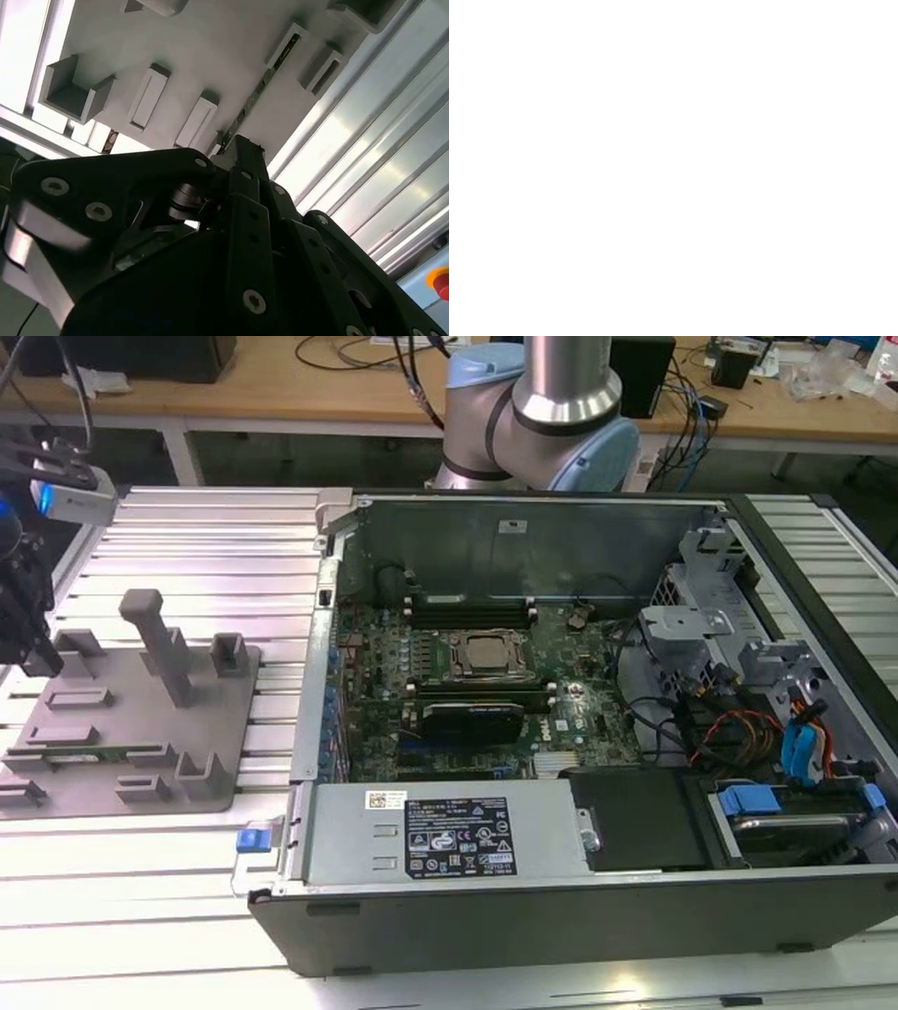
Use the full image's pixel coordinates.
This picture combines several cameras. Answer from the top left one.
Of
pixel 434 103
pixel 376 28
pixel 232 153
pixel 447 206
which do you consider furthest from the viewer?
pixel 447 206

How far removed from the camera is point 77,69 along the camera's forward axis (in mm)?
258

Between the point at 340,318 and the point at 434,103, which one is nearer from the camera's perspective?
the point at 340,318

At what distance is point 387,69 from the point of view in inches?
9.99

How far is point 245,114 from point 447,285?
0.28m

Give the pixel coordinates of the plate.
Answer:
(210,52)

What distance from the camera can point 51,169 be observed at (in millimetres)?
79

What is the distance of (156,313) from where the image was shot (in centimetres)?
6.1

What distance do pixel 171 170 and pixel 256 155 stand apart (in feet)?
0.21

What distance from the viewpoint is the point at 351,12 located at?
7.61 inches

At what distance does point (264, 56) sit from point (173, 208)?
17.7 cm

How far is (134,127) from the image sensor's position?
10.63 inches

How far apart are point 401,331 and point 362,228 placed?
28.2 centimetres

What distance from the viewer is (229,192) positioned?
110 millimetres

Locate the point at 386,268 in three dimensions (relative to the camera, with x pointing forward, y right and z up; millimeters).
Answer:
(372, 201, -125)

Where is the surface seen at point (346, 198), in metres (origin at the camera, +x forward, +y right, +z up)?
(0.323, 0.130, -0.033)

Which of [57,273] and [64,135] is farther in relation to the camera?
[64,135]

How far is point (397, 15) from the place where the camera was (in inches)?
9.18
